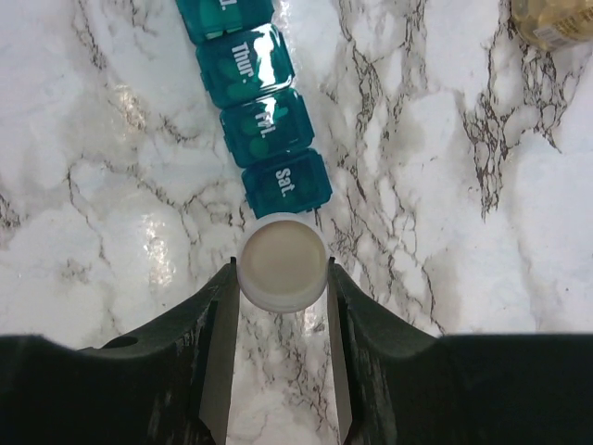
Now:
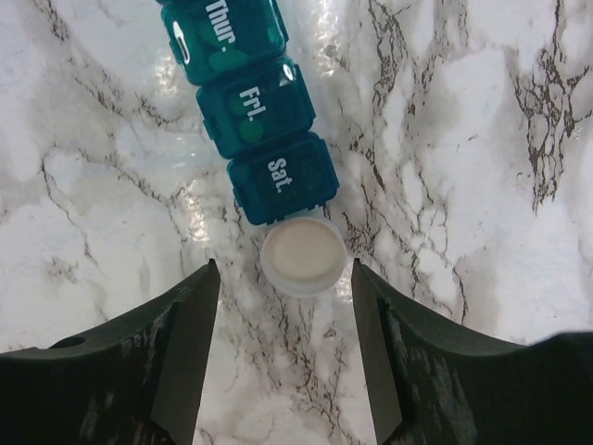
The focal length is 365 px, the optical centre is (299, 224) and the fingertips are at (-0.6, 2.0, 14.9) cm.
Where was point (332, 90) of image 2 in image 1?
[323, 118]
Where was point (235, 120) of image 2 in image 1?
[247, 138]
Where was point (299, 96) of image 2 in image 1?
[302, 120]
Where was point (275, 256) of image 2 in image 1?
[271, 256]
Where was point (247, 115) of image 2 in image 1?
[260, 133]
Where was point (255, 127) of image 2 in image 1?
[262, 144]
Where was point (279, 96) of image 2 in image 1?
[286, 119]
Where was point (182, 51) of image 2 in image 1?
[209, 81]
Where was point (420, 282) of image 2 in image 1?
[395, 279]
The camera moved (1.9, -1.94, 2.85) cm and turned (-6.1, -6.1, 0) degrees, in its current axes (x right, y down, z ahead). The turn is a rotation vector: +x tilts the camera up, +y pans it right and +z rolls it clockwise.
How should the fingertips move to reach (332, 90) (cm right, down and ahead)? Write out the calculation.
Match in image 1: (323, 118)
Lens distortion: small
Without the rotation = (323, 118) rotated by (6.1, 6.1, 0) degrees = (364, 73)
Parallax in x = 364 - 332 = 32 px
Pixels from centre = 364 - 299 = 65 px
Depth = (focal length * move right - pixels from centre * move ahead) / parallax = (365 * 1.9 - 65 * 2.85) / 32 = (693.5 - 185.25) / 32 = 508.25 / 32 = 15.9 cm
Right of the camera = (x - centre x) * depth / focal length = (332 - 299) * 15.9 / 365 = 1.4 cm
Down from the camera = (y - centre y) * depth / focal length = (90 - 224) * 15.9 / 365 = -5.8 cm
From the fingertips = (right, down, depth) - fingertips = (1.4, -5.8, 15.9) - (-0.6, 2.0, 14.9) = (2.0, -7.8, 1.0) cm
Would closing now pinch that exact spot? no
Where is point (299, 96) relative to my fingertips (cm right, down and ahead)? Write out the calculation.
Match in image 1: (302, 120)
Lens distortion: small
Without the rotation = (302, 120) rotated by (6.1, 6.1, 0) degrees = (342, 76)
Parallax in x = 342 - 299 = 43 px
Pixels from centre = 342 - 299 = 43 px
Depth = (focal length * move right - pixels from centre * move ahead) / parallax = (365 * 1.9 - 43 * 2.85) / 43 = (693.5 - 122.55) / 43 = 570.95 / 43 = 13.3 cm
Right of the camera = (x - centre x) * depth / focal length = (299 - 299) * 13.3 / 365 = 0.0 cm
Down from the camera = (y - centre y) * depth / focal length = (96 - 224) * 13.3 / 365 = -4.7 cm
From the fingertips = (right, down, depth) - fingertips = (0.0, -4.7, 13.3) - (-0.6, 2.0, 14.9) = (0.6, -6.7, -1.6) cm
Would closing now pinch that exact spot? no
